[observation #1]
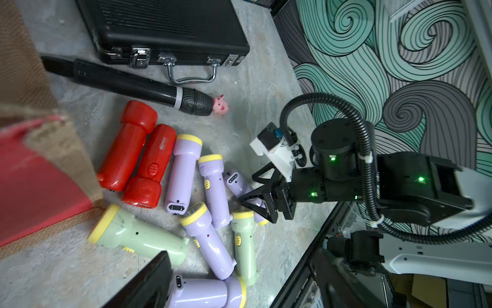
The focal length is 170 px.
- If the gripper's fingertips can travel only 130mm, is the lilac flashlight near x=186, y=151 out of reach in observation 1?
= yep
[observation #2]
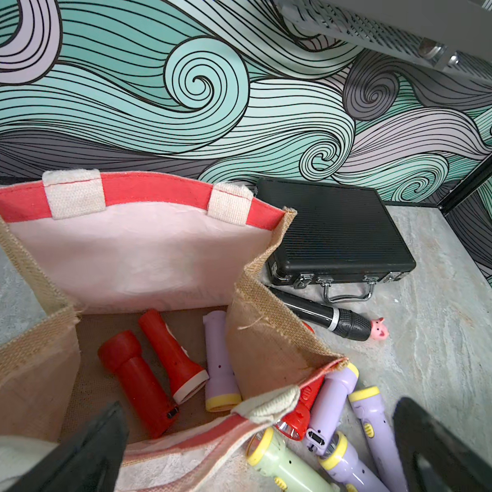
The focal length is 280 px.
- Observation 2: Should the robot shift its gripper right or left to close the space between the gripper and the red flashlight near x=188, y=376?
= left
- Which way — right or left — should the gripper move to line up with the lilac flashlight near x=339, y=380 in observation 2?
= right
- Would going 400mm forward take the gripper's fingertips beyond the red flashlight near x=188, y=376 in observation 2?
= yep
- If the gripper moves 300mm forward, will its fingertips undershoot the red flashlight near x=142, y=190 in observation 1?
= nope
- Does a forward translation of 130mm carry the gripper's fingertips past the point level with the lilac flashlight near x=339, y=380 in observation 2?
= nope
